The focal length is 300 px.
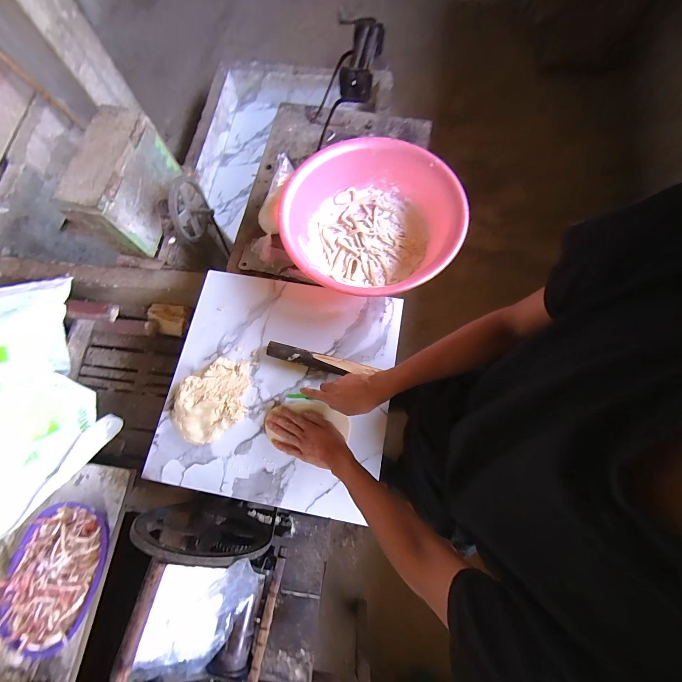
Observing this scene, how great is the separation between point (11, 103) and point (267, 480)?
1858 mm

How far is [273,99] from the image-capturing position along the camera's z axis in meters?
2.09

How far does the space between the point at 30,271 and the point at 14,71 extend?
91.6 cm

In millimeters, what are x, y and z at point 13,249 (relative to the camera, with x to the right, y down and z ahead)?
(-1310, -364, 1184)

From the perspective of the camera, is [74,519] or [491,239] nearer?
[74,519]

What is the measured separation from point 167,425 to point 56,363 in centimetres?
49.0

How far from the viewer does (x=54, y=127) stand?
4.430ft

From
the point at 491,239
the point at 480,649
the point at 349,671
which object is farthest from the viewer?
the point at 491,239

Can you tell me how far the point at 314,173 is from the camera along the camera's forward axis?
2.432 ft

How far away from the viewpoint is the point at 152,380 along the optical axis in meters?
1.08

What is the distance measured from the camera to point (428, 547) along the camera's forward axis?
356mm

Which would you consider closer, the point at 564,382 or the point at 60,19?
the point at 564,382

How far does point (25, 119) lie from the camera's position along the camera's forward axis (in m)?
1.26

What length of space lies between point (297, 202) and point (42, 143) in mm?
1449

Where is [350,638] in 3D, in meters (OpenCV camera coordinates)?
(0.036, 1.143, 1.136)

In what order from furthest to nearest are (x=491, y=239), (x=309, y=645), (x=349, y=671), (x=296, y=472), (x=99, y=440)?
(x=491, y=239), (x=349, y=671), (x=99, y=440), (x=309, y=645), (x=296, y=472)

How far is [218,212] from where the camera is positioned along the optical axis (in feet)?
6.07

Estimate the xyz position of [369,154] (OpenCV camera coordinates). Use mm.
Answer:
(72, -472, 748)

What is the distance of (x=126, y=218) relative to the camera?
849mm

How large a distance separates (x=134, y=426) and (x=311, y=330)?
80.2cm

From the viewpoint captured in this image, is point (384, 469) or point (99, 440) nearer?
point (99, 440)

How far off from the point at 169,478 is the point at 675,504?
74.6cm

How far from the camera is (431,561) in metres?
0.34
